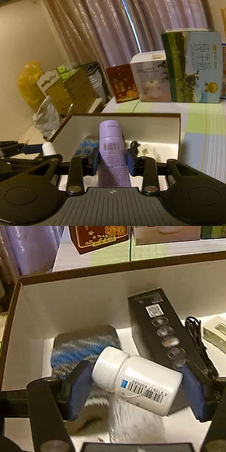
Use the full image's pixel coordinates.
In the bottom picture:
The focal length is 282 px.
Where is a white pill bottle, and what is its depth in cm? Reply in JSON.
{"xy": [140, 378], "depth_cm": 14.0}
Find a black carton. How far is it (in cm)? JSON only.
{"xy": [156, 319], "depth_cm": 30.9}
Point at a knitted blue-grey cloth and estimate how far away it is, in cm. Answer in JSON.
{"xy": [85, 348], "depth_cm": 34.1}
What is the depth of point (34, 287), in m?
0.325
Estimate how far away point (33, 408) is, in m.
0.080
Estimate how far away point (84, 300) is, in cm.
35.2
